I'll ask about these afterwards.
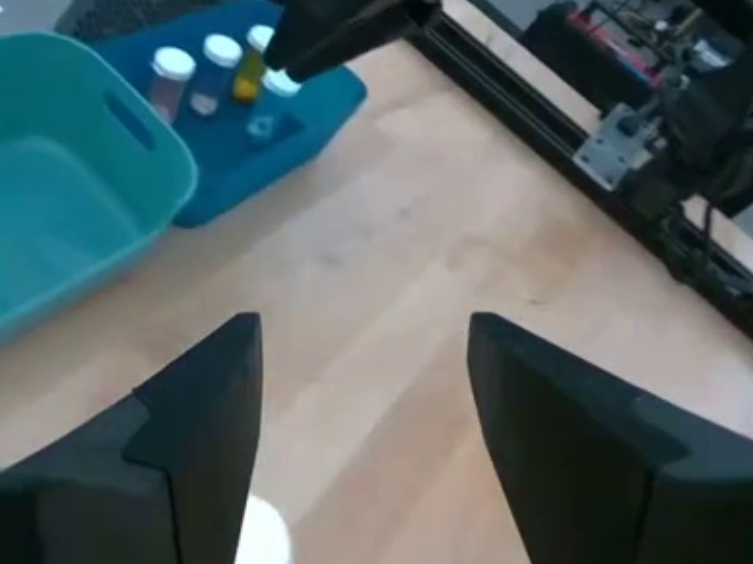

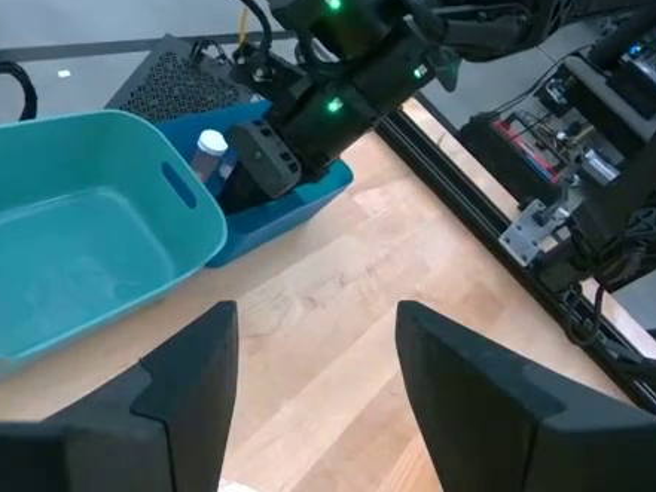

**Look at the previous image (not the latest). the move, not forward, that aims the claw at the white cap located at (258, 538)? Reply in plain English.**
Correction is 0.038 m to the left and 0.204 m down.

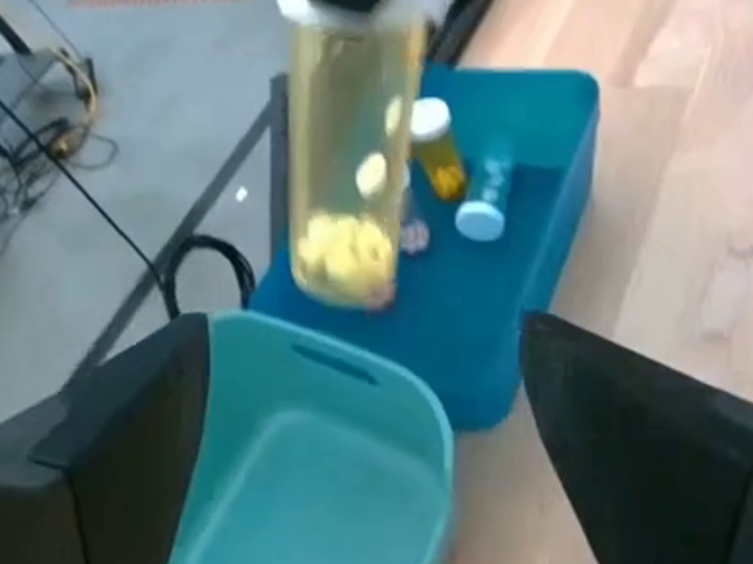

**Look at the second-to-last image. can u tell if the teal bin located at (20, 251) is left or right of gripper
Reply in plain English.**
That's left.

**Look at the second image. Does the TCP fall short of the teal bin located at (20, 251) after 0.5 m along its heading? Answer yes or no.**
no

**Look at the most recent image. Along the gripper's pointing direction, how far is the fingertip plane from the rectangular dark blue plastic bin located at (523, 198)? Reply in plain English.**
Looks like 0.256 m.

